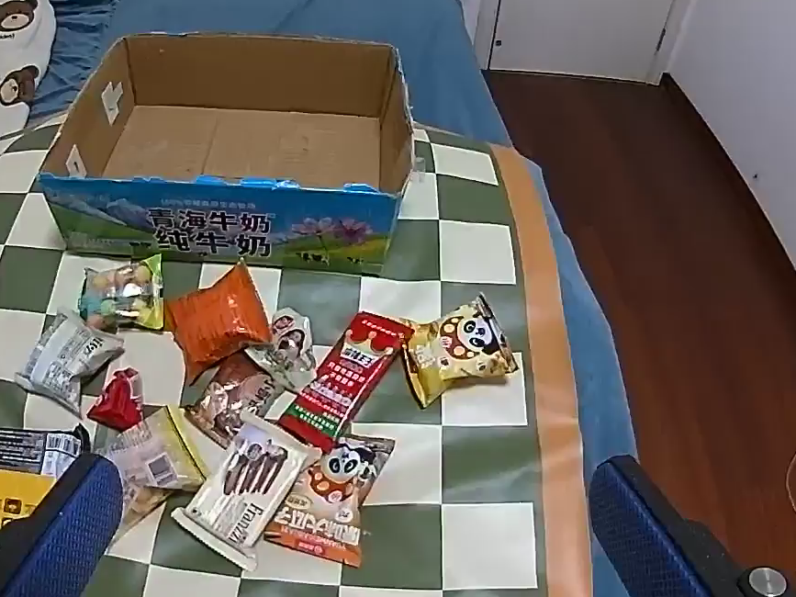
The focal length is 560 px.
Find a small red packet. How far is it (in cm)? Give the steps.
Pixel: (355, 363)
Edge pixels: (302, 438), (387, 317)
Apparent span = √((387 − 302)² + (438 − 317)²) = 148 px
Physical span ≈ 15.4 cm
Depth = focal length × physical span ÷ apparent span = 560 × 15.4 ÷ 148 = 58.3 cm
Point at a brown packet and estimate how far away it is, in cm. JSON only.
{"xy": [314, 521], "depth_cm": 48.3}
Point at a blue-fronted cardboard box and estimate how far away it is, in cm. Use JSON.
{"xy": [268, 152], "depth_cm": 71.1}
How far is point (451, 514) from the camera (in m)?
0.495
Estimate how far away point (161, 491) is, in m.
0.492
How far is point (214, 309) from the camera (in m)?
0.559
